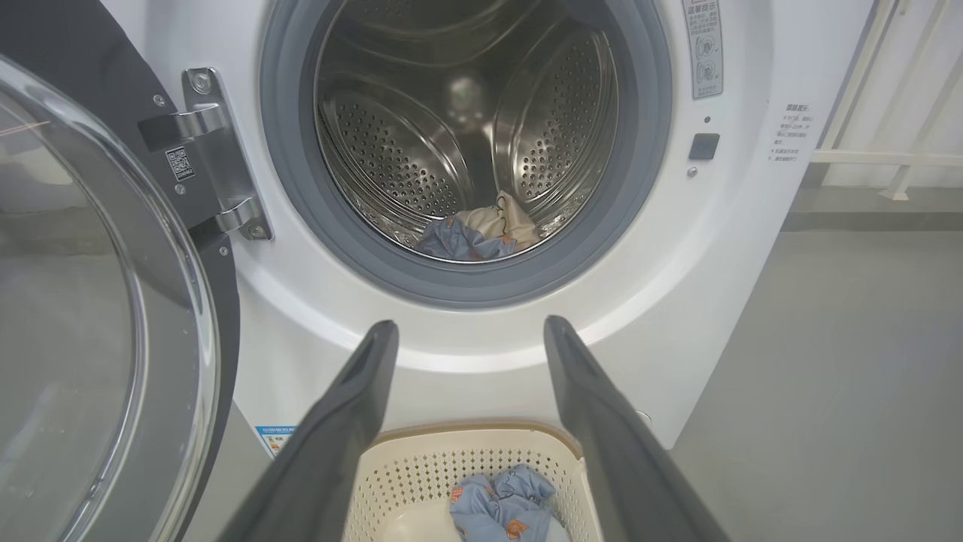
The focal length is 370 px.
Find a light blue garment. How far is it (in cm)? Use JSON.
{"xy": [499, 514], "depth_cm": 41.9}
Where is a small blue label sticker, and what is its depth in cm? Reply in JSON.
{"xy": [272, 431], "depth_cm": 45.6}
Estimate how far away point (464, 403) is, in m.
0.444
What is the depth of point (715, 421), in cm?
56.9
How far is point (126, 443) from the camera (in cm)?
20.3
